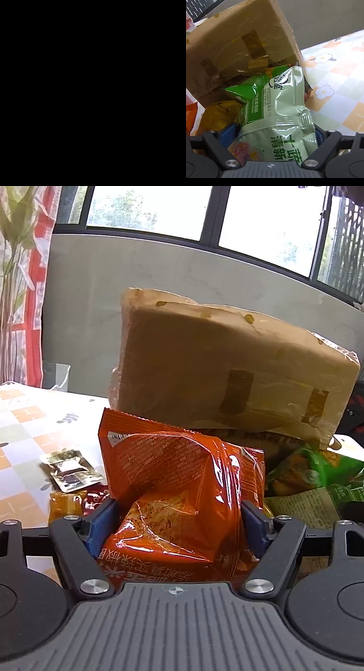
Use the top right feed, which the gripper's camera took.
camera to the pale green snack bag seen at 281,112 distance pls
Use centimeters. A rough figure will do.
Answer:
11 centimeters.
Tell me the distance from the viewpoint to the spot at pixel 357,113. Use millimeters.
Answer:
191 millimeters.
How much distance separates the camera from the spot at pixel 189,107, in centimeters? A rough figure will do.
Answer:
20 centimeters.
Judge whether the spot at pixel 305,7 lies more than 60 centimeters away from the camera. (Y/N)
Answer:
Y.
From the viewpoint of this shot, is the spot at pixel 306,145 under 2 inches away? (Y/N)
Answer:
N.
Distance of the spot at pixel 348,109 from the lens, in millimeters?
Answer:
206 millimeters.
